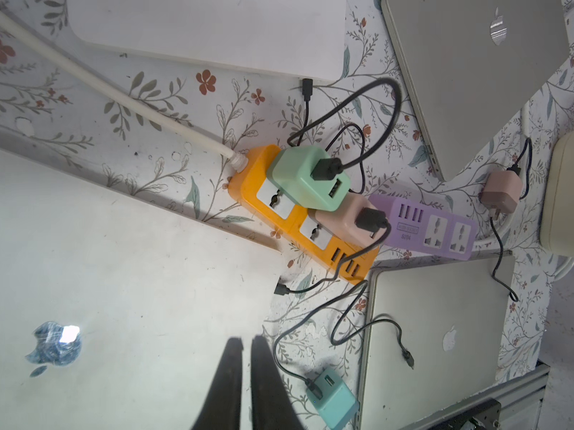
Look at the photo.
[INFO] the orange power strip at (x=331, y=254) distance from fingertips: 14.5 cm
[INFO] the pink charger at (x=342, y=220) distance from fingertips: 10.6 cm
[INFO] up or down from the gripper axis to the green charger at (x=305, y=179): up
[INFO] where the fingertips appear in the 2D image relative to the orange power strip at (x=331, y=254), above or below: below
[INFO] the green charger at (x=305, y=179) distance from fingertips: 9.3 cm
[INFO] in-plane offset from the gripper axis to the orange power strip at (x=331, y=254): right by 7.3 cm and down by 4.2 cm
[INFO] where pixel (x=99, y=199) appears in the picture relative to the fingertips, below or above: above
